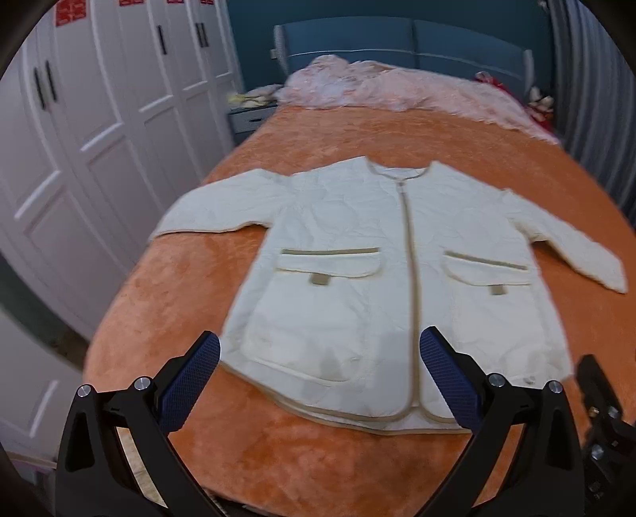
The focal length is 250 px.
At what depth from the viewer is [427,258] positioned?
1.181 ft

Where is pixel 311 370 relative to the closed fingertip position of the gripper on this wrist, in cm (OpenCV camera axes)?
(-0.8, 9.2, 12.7)

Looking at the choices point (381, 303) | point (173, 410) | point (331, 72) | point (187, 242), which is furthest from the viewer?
point (331, 72)

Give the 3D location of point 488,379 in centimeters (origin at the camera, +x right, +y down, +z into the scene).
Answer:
(5.9, 4.2, 6.1)

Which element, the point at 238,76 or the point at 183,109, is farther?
the point at 238,76

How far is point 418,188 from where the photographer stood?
19.51 inches

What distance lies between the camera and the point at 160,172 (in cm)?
106.7

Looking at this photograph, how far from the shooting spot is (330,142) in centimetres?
75.0

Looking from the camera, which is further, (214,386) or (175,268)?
(175,268)

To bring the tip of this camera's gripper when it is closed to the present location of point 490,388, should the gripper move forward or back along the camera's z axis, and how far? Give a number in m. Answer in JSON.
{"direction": "back", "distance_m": 0.073}

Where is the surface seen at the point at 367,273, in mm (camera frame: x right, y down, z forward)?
(71, 21, 350)

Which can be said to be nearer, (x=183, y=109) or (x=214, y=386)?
(x=214, y=386)

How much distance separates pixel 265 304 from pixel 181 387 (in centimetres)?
26.0

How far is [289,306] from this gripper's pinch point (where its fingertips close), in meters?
0.199

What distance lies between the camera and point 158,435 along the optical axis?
4.2 centimetres

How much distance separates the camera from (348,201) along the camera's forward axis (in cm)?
48.2

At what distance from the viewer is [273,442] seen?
0.702 feet

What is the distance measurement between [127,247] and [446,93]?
184.0cm

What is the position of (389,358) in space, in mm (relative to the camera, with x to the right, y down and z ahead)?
(83, 116, 260)

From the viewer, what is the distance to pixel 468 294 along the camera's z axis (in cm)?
29.8

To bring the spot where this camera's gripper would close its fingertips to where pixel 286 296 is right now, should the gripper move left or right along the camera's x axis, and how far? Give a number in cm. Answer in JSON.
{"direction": "left", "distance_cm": 4.5}

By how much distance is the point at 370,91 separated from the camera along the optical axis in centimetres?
104.2

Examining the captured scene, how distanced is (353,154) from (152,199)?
1.052m

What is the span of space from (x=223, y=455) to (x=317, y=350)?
178 millimetres

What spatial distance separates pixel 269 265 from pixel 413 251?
0.769 ft

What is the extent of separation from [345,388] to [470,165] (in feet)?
2.276

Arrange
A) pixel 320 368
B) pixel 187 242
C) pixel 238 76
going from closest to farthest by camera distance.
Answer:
pixel 320 368 < pixel 187 242 < pixel 238 76
